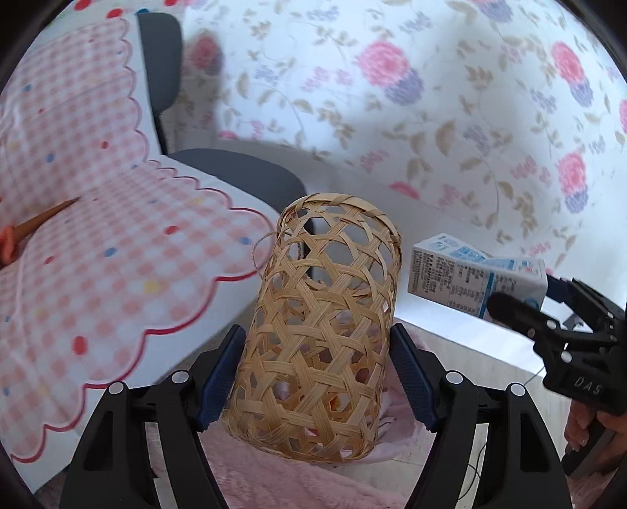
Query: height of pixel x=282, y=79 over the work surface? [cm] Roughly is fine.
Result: ~14 cm.
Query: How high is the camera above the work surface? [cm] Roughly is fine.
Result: ~15 cm.
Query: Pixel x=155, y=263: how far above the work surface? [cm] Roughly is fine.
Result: ~0 cm.
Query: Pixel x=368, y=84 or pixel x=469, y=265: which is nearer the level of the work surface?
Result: Pixel x=469, y=265.
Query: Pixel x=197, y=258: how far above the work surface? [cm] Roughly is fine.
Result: ~0 cm.
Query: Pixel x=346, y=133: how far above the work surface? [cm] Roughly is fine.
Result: ~3 cm.
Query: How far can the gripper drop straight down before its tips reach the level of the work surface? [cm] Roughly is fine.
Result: ~3 cm.
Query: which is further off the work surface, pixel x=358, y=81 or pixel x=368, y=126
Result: Pixel x=358, y=81.
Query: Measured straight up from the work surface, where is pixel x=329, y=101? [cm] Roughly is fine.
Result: ~10 cm.
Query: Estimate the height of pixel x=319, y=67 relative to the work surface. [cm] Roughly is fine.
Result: ~18 cm.
